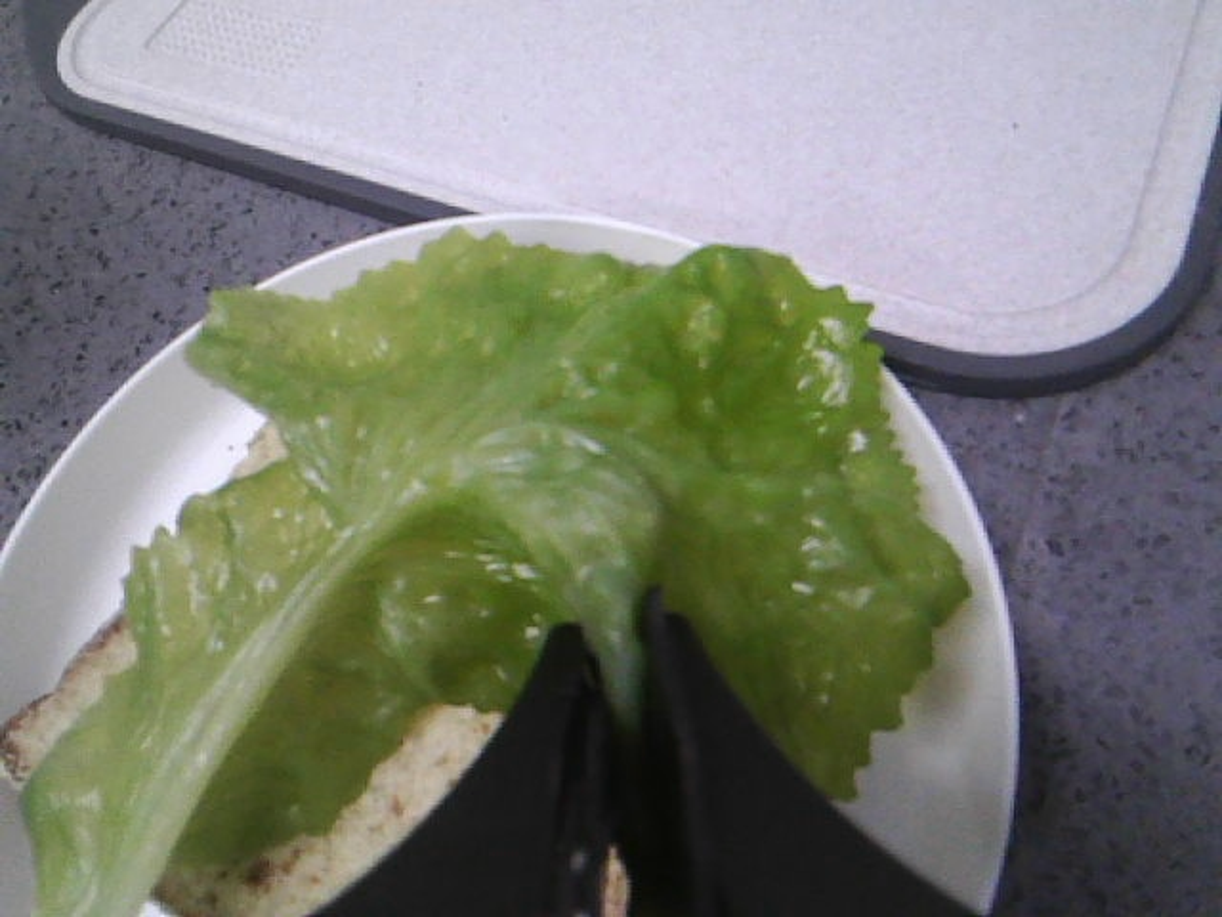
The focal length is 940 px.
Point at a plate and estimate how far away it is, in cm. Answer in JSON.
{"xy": [172, 434], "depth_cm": 20.4}
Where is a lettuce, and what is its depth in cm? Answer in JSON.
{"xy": [531, 434], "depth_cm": 12.8}
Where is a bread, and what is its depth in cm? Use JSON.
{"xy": [298, 874], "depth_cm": 14.9}
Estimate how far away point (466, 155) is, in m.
0.240
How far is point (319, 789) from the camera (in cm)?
14.2
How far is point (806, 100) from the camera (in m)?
0.232
